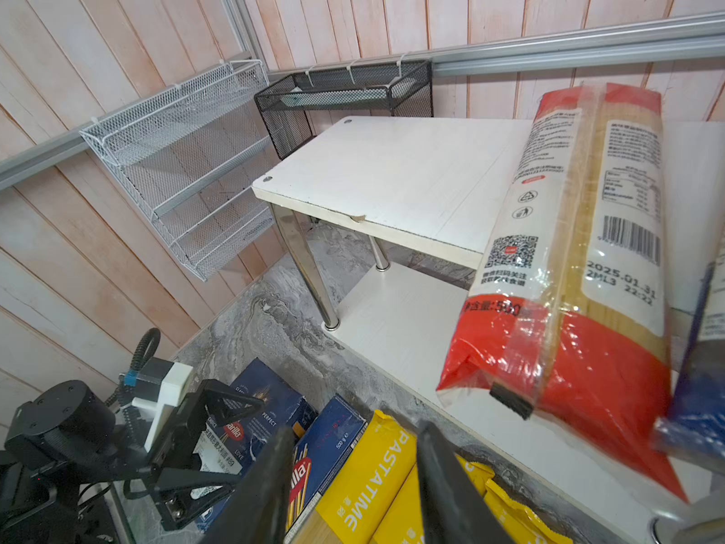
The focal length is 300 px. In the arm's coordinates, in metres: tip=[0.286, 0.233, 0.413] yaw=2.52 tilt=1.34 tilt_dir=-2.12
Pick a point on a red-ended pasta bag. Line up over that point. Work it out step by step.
Red-ended pasta bag: at (560, 338)
Where the gripper would land: (385, 491)
Error right in the image ≈ 0.083 m
Error up in the image ≈ 0.042 m
Image right, in the arm's axes = (cos(yaw), sin(yaw)) = (cos(2.52), sin(2.52)) = (-0.813, 0.582)
Image up, in the arm's axes = (-sin(yaw), cos(yaw)) = (-0.582, -0.813)
Move = error right × image right + error up × image up = 0.083 × (-0.813, 0.582) + 0.042 × (-0.582, -0.813) = (-0.092, 0.014) m
New position = tip + move = (0.286, 0.233) + (-0.092, 0.014) = (0.194, 0.247) m
Distance to move = √((-0.092)² + 0.014²) = 0.093 m
Lined up before the move (within 0.02 m)? 0.093 ≥ 0.02, so no
